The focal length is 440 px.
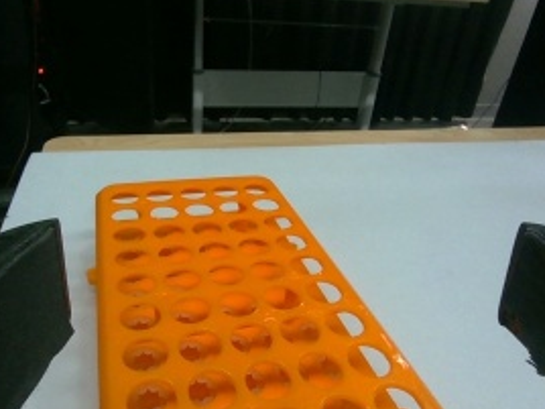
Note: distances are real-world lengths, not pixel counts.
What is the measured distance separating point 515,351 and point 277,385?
0.174 metres

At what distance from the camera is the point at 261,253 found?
249mm

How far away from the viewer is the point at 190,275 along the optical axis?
224 millimetres

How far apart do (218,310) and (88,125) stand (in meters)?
1.994

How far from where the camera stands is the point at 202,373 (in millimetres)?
171

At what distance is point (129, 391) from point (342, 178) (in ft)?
1.110

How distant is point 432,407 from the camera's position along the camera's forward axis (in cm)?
16.9

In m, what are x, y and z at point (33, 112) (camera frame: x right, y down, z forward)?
(-0.755, -0.289, 1.352)

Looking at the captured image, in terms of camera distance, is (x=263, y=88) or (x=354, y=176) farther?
(x=263, y=88)

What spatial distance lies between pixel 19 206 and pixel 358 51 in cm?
211.5

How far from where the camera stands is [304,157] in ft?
1.618

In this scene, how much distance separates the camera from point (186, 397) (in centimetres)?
16.0

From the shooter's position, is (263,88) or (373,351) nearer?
(373,351)

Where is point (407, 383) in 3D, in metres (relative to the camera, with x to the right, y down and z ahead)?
(0.054, 0.072, 0.179)

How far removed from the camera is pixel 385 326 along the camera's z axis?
0.906 ft

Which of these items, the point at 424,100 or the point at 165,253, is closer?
the point at 165,253

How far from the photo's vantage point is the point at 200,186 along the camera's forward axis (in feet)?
1.018

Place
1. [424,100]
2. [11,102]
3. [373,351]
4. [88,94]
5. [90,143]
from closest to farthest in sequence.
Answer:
[373,351] → [90,143] → [11,102] → [88,94] → [424,100]

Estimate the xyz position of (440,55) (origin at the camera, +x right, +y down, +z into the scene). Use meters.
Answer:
(0.911, -0.809, 2.504)

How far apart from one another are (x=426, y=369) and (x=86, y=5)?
1.845 m

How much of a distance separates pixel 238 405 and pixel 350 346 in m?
0.058

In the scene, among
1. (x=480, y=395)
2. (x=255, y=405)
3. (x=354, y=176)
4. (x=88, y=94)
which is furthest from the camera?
(x=88, y=94)

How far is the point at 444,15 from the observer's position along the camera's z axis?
2.395m
